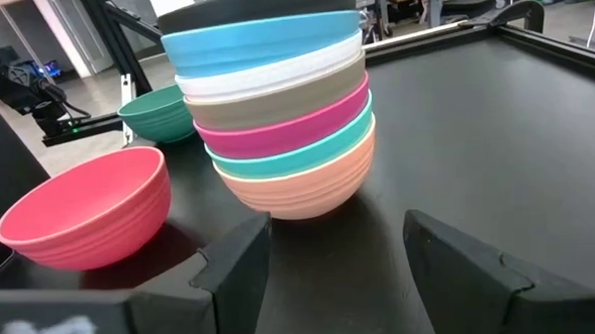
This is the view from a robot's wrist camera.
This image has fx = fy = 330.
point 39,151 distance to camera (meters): 3.240
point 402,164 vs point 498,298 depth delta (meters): 0.269
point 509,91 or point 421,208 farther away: point 509,91
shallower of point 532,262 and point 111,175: point 532,262
